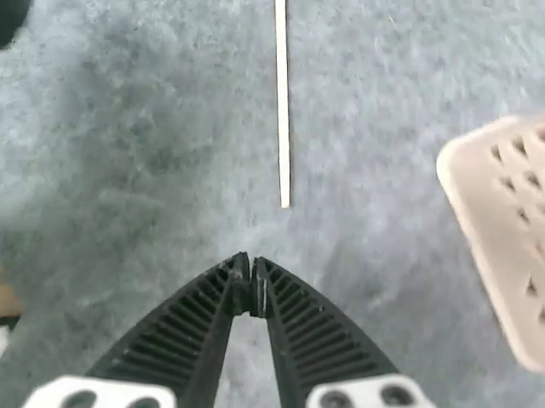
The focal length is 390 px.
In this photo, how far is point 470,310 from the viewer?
0.766 feet

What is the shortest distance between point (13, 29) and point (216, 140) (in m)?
0.13

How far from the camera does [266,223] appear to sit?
0.22 m

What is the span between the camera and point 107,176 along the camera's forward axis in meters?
0.21

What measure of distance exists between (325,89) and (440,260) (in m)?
0.12

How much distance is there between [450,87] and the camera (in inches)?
9.68

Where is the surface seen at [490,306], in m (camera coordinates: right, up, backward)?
(0.134, -0.065, -0.234)

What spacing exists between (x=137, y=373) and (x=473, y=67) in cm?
26.1

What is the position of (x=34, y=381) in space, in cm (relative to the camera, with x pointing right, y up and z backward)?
(-12.2, -9.6, -20.3)

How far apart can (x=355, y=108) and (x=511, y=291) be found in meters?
0.14

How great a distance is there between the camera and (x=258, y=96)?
231mm

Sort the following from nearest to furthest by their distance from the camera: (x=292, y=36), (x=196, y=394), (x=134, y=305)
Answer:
1. (x=196, y=394)
2. (x=134, y=305)
3. (x=292, y=36)

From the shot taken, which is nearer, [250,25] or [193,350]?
[193,350]

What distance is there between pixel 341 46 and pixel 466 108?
0.09 meters

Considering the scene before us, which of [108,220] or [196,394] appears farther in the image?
[108,220]

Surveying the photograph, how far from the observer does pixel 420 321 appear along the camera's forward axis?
230mm

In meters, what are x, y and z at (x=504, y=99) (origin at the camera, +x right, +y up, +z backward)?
(0.152, 0.064, -0.249)

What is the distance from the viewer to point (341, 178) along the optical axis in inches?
9.12

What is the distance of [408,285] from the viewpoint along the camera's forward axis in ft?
0.76

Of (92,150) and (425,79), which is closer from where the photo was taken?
(92,150)

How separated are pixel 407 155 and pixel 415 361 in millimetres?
123

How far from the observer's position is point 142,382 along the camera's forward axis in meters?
0.08

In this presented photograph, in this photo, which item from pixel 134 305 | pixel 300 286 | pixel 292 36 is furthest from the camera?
pixel 292 36
